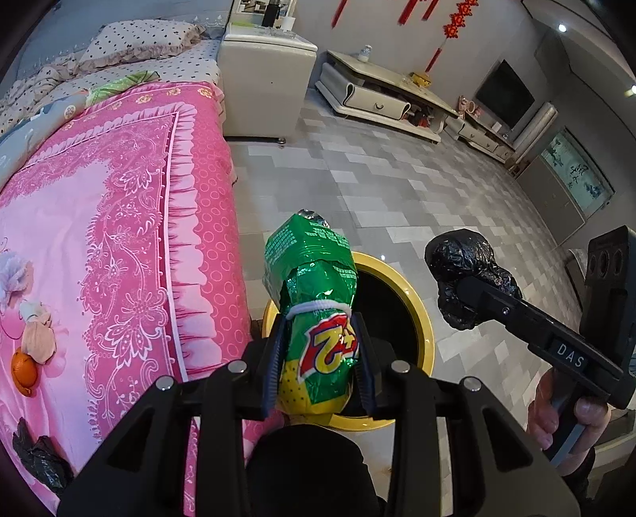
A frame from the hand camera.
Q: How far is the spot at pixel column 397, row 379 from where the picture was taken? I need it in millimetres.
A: About 72mm.
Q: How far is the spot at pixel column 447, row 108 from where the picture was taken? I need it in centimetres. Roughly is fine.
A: About 180cm.
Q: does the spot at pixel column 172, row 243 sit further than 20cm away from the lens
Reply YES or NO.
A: YES.
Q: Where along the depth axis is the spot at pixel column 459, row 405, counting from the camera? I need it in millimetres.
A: About 57mm.
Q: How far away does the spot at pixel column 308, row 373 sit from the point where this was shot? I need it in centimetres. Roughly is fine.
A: About 9cm.
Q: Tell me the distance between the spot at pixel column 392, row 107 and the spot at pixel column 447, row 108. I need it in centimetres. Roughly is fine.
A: About 64cm.
